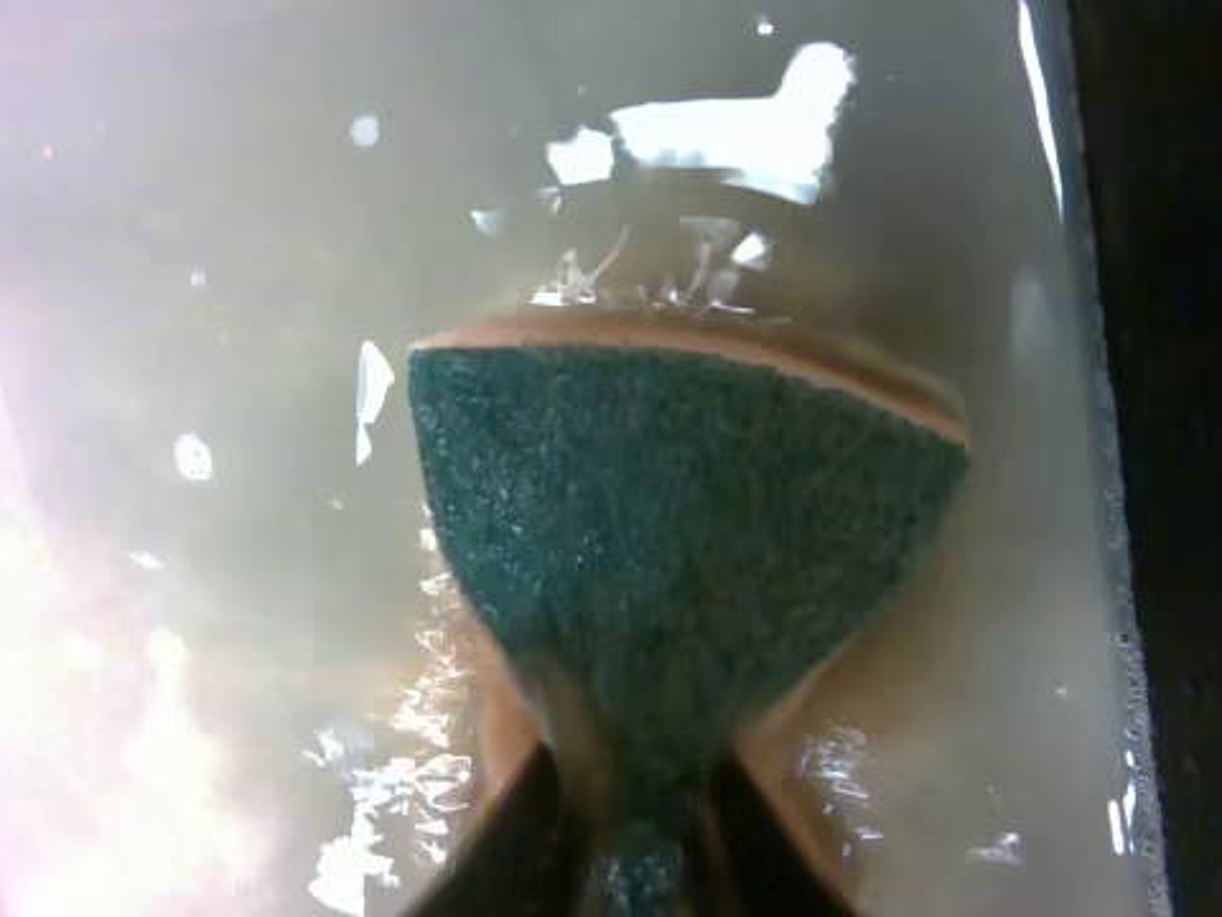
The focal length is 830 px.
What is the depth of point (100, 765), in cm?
11.8
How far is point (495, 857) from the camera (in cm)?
6.2
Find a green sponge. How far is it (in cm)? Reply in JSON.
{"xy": [693, 480], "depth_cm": 8.5}
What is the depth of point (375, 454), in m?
0.106
